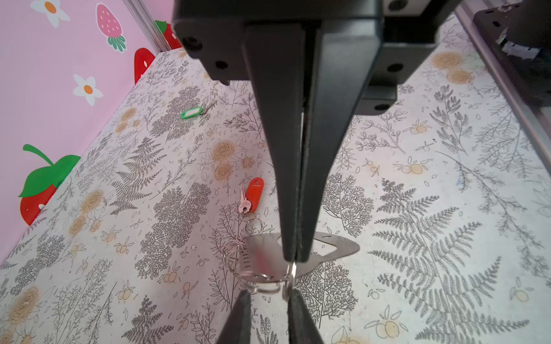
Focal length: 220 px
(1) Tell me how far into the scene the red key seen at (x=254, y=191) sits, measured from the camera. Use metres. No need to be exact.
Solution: That's 0.29 m.
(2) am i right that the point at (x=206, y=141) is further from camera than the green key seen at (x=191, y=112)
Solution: no
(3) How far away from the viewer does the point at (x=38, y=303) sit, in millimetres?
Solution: About 277 mm.
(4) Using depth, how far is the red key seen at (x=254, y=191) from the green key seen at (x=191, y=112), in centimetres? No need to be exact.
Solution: The distance is about 23 cm.
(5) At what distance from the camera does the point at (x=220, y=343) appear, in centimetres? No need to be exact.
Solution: 6 cm, roughly.
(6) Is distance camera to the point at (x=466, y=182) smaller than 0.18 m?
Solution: no
